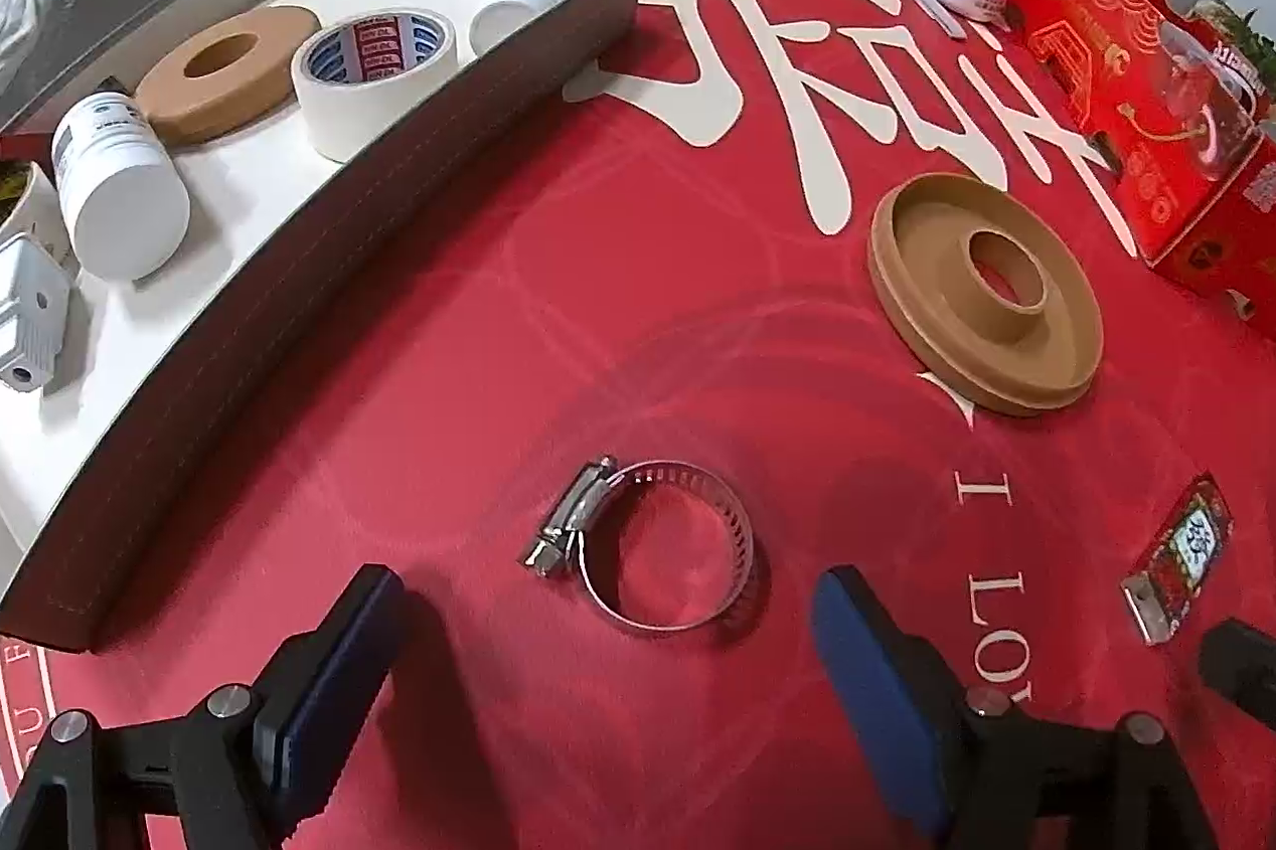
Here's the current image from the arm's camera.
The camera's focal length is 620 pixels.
Cropping away the half of the image with the tape roll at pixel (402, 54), which half would be kept, right or left?
A: right
B: left
-> A
After mirroring the image left-to-right, is the tape roll on the left or right side?
A: right
B: left
-> A
